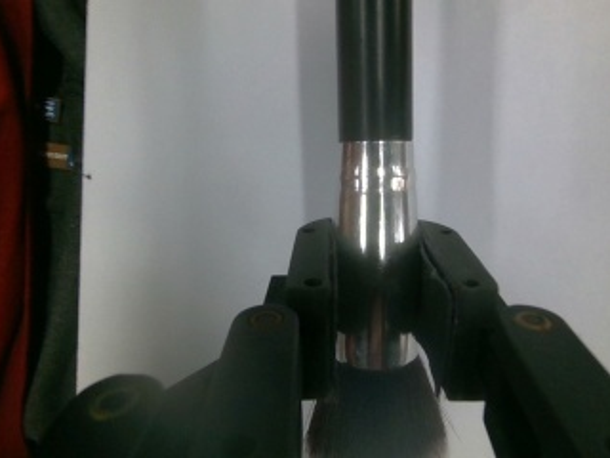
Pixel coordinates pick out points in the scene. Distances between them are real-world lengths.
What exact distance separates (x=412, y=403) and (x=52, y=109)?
9.52 inches

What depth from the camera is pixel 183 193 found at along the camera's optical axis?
152 millimetres

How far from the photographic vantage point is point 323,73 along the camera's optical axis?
14.4 centimetres

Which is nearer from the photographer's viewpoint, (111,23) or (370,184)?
(370,184)

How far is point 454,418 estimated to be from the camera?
0.441 ft

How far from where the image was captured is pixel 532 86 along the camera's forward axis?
134 mm

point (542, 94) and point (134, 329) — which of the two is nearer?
point (542, 94)

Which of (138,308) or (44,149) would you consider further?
(44,149)

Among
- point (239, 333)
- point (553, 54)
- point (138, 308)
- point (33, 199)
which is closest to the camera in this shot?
point (239, 333)

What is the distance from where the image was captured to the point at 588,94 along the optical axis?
13.2cm

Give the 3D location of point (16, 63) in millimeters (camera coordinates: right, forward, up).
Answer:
(-144, 218, 83)

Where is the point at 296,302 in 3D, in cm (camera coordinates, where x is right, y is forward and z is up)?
(-0.1, 7.1, -1.2)

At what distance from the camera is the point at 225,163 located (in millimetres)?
150

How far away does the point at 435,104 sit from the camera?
139 millimetres

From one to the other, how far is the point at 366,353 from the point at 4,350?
0.721 ft

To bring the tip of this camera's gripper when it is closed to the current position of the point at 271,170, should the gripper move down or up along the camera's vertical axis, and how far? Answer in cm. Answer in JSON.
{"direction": "up", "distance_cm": 2.7}

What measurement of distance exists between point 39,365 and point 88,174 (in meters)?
0.13

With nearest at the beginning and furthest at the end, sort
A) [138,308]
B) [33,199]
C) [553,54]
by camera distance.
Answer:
[553,54] → [138,308] → [33,199]

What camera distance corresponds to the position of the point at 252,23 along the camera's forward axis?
0.15 metres

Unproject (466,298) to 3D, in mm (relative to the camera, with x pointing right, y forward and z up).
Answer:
(27, 68, -12)

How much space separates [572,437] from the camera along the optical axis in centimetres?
4.3

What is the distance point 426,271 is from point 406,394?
0.02 metres

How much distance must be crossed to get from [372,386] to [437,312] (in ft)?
0.07

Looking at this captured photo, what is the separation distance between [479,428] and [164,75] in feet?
0.53

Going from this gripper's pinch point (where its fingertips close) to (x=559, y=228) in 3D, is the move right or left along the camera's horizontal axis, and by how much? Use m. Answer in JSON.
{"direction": "right", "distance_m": 0.069}

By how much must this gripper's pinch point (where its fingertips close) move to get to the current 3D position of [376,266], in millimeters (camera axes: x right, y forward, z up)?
(-4, -32, -1)

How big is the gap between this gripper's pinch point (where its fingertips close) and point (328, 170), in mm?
44
